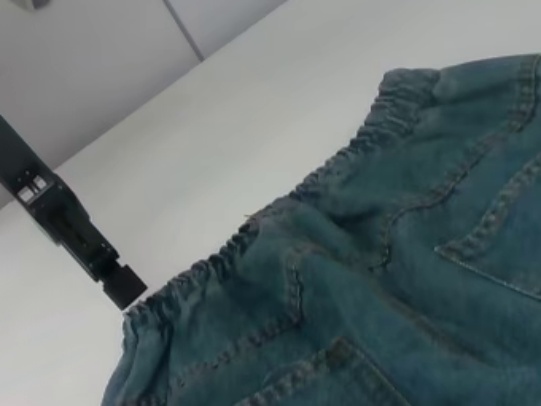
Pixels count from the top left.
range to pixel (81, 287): 26 in
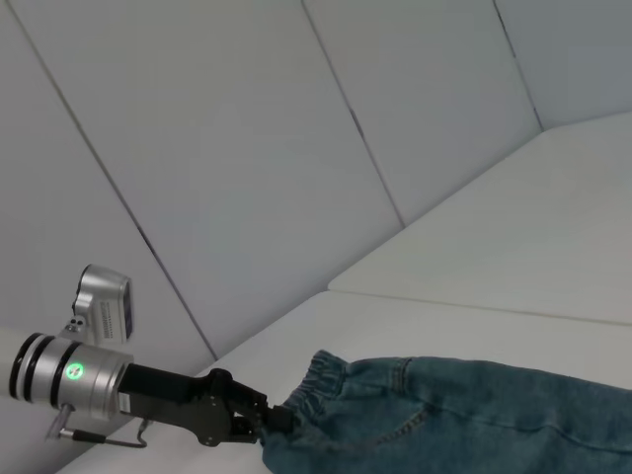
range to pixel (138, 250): 33 in
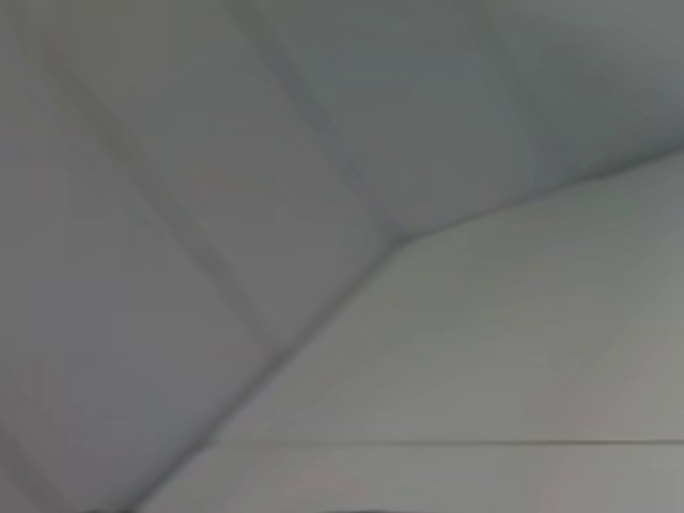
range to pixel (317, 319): 37 in
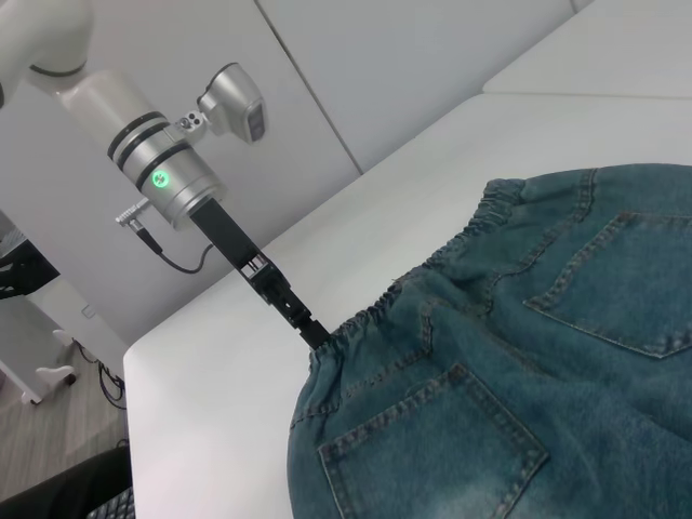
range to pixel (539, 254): 20 in
